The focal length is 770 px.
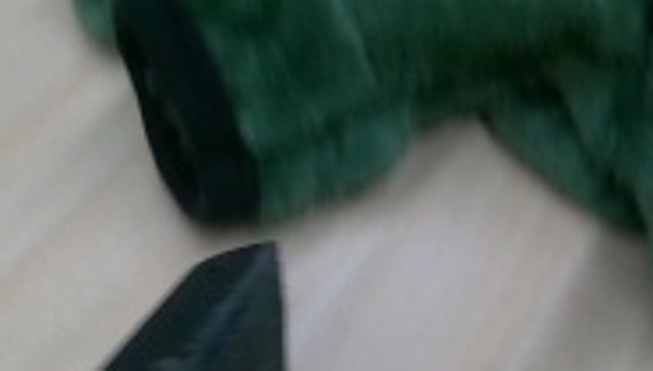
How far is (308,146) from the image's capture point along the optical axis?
0.169m

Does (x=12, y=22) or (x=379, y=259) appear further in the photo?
(x=12, y=22)

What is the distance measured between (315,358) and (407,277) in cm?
2.6

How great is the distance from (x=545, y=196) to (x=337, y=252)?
5.0cm

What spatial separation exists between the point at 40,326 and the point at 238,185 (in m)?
0.051

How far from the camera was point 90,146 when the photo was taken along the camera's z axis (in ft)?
0.639

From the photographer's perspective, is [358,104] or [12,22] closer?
[358,104]

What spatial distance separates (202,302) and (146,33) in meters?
0.090

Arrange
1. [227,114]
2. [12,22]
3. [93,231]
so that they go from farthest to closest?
[12,22], [93,231], [227,114]

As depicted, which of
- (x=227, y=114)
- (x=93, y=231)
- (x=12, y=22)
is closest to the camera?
(x=227, y=114)

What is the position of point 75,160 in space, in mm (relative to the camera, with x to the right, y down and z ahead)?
(-58, -5, 193)

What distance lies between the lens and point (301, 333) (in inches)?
6.33

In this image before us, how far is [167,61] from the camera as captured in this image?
16.0cm

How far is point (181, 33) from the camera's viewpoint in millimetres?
160

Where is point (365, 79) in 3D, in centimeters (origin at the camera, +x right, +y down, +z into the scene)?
(0.9, -2.2, 16.7)

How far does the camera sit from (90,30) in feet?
0.707

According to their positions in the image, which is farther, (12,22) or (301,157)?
(12,22)

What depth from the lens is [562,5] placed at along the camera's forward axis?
16.1 centimetres

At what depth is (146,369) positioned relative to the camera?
71 millimetres

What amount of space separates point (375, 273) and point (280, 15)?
57 millimetres

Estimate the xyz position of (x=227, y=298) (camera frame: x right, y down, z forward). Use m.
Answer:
(-0.010, 0.012, 0.085)

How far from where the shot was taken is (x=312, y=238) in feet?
0.569

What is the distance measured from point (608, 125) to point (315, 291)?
74 mm
